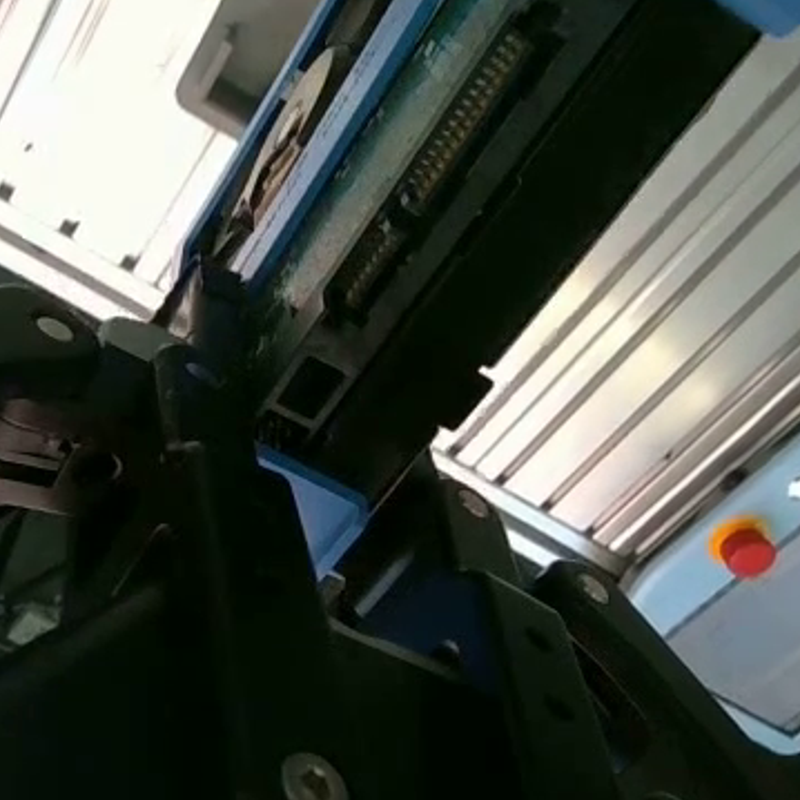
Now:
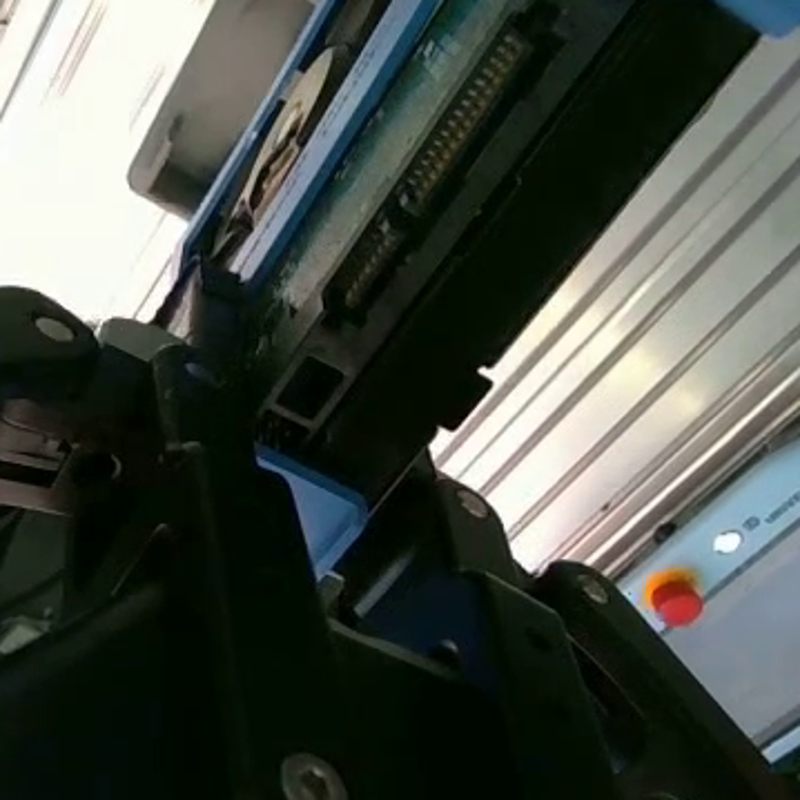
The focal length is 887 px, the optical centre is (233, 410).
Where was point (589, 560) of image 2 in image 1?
[649, 513]
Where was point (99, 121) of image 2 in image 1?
[147, 32]
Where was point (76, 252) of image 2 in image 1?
[119, 178]
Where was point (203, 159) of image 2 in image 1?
[258, 74]
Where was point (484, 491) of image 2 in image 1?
[542, 438]
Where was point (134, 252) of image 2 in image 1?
[181, 178]
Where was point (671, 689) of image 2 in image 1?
on the gripper
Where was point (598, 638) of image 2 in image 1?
on the gripper
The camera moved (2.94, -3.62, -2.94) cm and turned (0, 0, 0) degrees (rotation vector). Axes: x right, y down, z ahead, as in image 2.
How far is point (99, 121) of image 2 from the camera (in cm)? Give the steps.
Same point in image 1: (147, 32)
Lens distortion: small
With the camera's turn undone = (147, 32) rotated by (0, 0, 0) degrees = (147, 32)
Shift in y = 32 - 121 = -89 px
Pixels from centre = 32 - 410 = -378 px
Depth = (focal length * move down - pixels from centre * move ahead) / shift = (887 * (-3.62) - (-378) * (-2.94)) / (-89) = (-3210.94 - 1111.32) / (-89) = -4322.26 / (-89) = 48.6 cm
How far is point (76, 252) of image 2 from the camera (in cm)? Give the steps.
Same point in image 1: (119, 178)
Lens distortion: small
With the camera's turn undone = (119, 178) rotated by (0, 0, 0) degrees = (119, 178)
Shift in y = 178 - 252 = -74 px
Pixels from centre = 178 - 410 = -232 px
Depth = (focal length * move down - pixels from centre * move ahead) / shift = (887 * (-3.62) - (-232) * (-2.94)) / (-74) = (-3210.94 - 682.08) / (-74) = -3893.02 / (-74) = 52.6 cm
